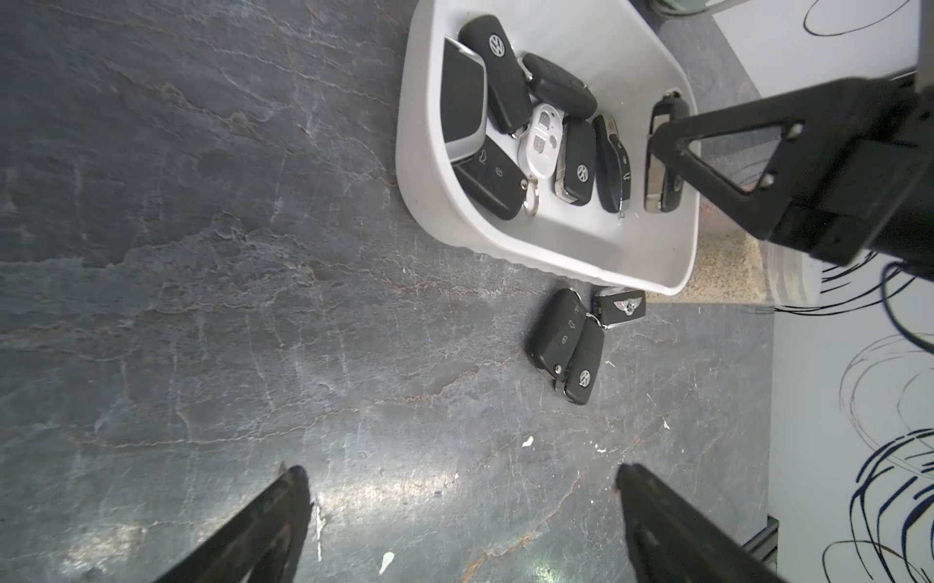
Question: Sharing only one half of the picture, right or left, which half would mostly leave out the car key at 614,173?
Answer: left

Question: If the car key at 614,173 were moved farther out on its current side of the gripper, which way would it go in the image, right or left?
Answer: right

